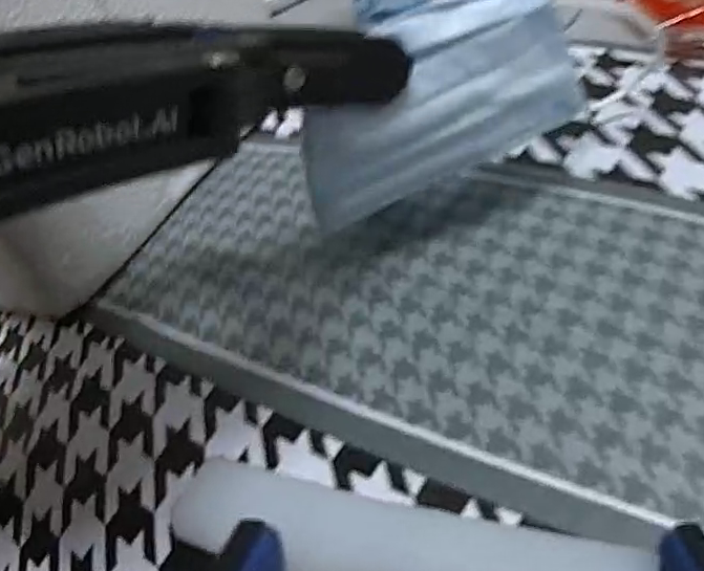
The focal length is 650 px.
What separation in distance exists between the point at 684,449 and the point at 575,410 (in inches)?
1.11

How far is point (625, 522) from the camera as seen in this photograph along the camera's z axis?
11.9 cm

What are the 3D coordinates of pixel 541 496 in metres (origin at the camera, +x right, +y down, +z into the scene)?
(0.041, 0.046, 0.131)

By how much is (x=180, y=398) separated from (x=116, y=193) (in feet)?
0.322

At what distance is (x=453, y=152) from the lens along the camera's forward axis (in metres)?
0.181

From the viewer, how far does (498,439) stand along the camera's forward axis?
145 mm

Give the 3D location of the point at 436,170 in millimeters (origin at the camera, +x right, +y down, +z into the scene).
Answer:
(24, -33, 182)

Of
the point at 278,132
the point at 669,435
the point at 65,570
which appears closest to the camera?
the point at 669,435

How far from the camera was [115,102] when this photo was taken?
95mm

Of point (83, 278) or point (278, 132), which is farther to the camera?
point (278, 132)

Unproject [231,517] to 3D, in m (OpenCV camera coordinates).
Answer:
(-0.029, 0.052, 0.139)

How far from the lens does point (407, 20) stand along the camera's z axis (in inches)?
6.79

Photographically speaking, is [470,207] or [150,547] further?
[470,207]

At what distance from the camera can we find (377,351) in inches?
7.00

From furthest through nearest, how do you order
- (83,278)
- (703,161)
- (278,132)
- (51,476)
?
1. (278,132)
2. (83,278)
3. (703,161)
4. (51,476)

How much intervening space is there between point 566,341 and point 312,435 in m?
0.071

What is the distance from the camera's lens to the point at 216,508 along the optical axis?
0.142 metres

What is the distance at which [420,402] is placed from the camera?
0.525ft

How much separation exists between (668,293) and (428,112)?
0.277 feet

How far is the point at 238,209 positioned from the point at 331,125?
0.325 feet

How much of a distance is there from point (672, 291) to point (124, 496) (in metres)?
0.164

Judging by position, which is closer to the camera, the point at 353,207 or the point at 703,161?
the point at 353,207

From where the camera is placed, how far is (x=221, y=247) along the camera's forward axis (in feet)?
0.788
